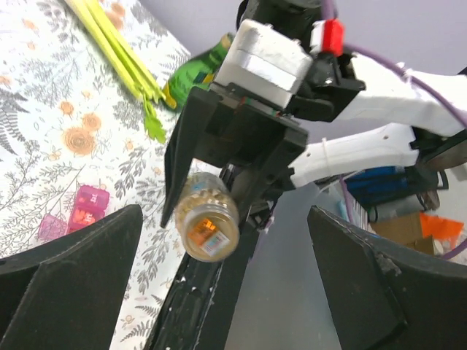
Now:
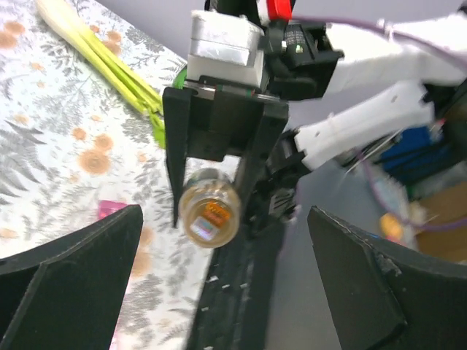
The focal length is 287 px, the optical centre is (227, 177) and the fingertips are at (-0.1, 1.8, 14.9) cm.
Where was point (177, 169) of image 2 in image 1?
[182, 172]
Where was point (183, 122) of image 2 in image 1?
[202, 125]
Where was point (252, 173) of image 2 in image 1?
[254, 191]
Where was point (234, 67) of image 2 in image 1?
[269, 85]
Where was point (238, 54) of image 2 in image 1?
[284, 78]
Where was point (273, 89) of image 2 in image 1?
[291, 106]
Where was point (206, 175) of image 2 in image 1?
[208, 182]
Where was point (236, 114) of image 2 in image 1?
[255, 130]
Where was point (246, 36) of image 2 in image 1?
[298, 64]
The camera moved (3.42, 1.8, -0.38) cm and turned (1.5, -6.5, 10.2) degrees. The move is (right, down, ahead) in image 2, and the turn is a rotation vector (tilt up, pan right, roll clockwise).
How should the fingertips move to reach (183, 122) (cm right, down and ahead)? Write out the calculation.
Match in image 1: (202, 125)
Lens distortion: small
With the camera's turn undone = (202, 125) rotated by (-1.5, 6.5, -10.2) degrees = (226, 135)
Parallax in x = 226 - 183 = 43 px
Pixels from centre = 226 - 227 = -1 px
Depth = (focal length · move right - pixels from centre · move ahead) / parallax = (287 · 3.42 - (-1) · (-0.38)) / 43 = (981.54 - 0.38) / 43 = 981.16 / 43 = 22.8 cm
Right of the camera = (x - centre x) · depth / focal length = (183 - 227) · 22.8 / 287 = -3.5 cm
Down from the camera = (y - centre y) · depth / focal length = (122 - 177) · 22.8 / 287 = -4.4 cm
From the fingertips = (right, down, depth) - fingertips = (-3.5, -4.4, 22.8) - (-0.1, 1.8, 14.9) = (-3.4, -6.2, 7.9) cm
Between the fingers? no
